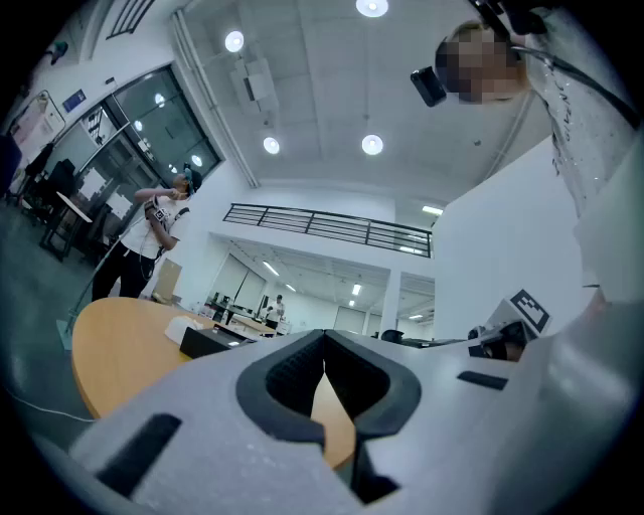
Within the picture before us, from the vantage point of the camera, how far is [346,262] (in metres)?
3.30

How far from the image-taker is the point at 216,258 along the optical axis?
4622 millimetres

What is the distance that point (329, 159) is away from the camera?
430.7 centimetres

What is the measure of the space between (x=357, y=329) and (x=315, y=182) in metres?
6.28

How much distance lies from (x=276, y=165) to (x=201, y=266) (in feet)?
13.92

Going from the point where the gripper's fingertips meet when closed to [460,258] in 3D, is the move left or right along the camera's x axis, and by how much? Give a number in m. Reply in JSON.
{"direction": "right", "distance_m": 2.492}

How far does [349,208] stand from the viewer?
4.29 meters

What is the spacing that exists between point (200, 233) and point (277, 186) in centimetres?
305.0

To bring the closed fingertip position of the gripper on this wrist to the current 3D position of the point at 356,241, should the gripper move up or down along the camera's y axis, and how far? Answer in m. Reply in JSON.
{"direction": "up", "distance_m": 0.441}

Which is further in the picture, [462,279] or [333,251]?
[333,251]

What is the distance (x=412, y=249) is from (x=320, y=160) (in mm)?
3856

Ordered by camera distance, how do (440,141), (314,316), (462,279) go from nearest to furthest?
(462,279) → (440,141) → (314,316)

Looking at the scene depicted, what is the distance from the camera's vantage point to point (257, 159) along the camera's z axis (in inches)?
186.27

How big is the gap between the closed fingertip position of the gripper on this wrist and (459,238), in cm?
340.5

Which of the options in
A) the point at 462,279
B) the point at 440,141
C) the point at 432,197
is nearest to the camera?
the point at 462,279

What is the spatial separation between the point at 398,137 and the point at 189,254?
22.182 feet

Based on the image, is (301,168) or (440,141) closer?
(440,141)

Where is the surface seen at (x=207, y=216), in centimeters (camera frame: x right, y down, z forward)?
(-353.8, -125.3, 394.4)

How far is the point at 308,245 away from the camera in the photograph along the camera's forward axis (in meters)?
3.49

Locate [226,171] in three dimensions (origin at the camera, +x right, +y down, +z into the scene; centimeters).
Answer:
(-313.2, -281.4, 409.4)

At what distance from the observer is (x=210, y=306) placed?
14.535ft

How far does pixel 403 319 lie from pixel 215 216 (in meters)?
8.97

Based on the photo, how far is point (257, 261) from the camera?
5.59 meters

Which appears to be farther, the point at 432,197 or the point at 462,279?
the point at 432,197

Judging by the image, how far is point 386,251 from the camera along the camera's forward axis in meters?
3.23

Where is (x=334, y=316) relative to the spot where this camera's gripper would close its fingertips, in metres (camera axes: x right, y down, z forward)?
(0.516, 2.587, 6.396)

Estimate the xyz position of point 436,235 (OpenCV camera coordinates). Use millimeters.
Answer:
(2721, -517, 3139)
